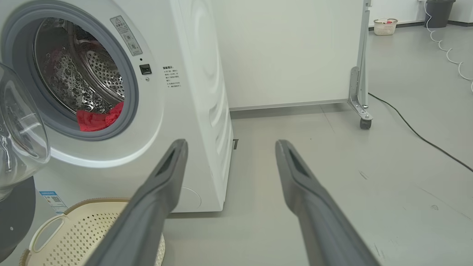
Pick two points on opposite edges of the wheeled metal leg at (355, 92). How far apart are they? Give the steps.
Actual size: about 24.3 cm
Opposite edges: (350, 72), (365, 128)
Apparent size = sqrt((365 - 350)^2 + (128 - 72)^2) = 58 px
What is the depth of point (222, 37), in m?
0.928
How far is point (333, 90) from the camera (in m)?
0.986
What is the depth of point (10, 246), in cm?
32.0
